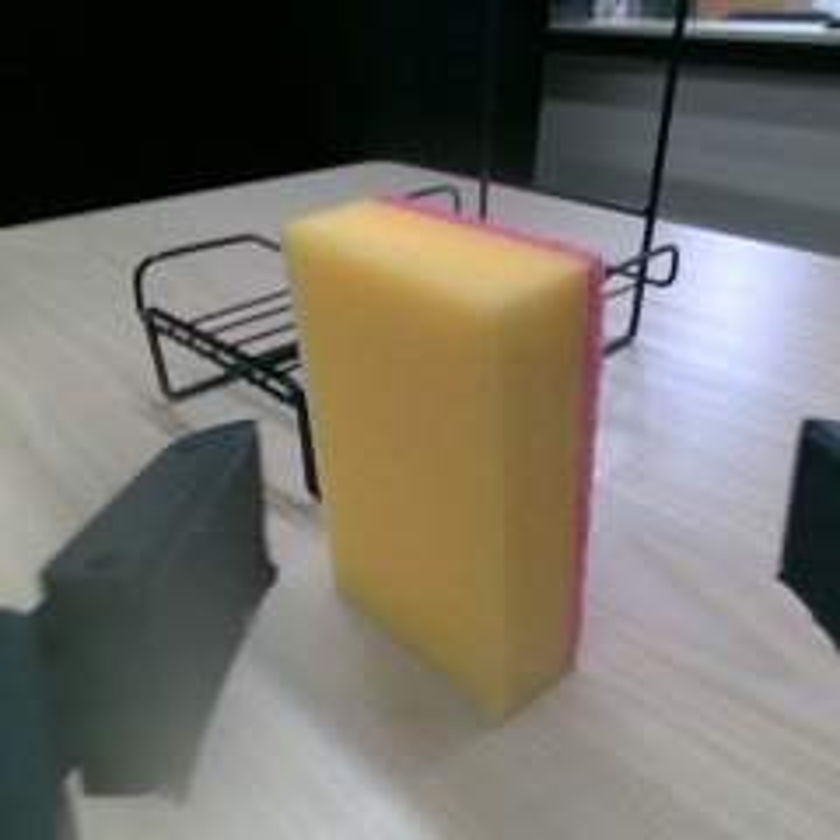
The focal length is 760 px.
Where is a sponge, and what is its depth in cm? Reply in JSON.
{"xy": [442, 306], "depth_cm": 13.8}
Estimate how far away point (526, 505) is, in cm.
15.4
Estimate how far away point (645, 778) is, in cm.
17.2
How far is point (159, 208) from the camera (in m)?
0.623
